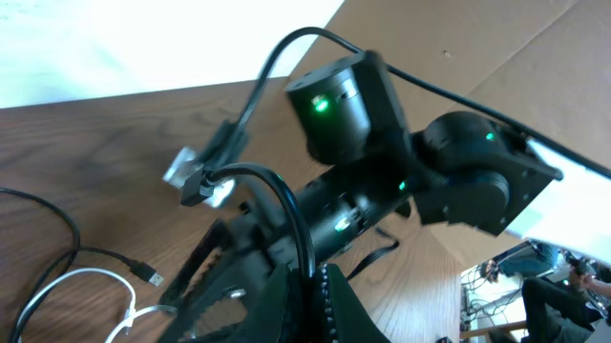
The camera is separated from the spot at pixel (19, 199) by 33 cm.
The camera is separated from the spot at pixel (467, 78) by 77 cm.
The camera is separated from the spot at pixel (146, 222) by 41 cm.
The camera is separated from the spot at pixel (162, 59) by 51 cm.
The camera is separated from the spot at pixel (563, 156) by 22 cm.
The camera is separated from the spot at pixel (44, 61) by 37 cm.
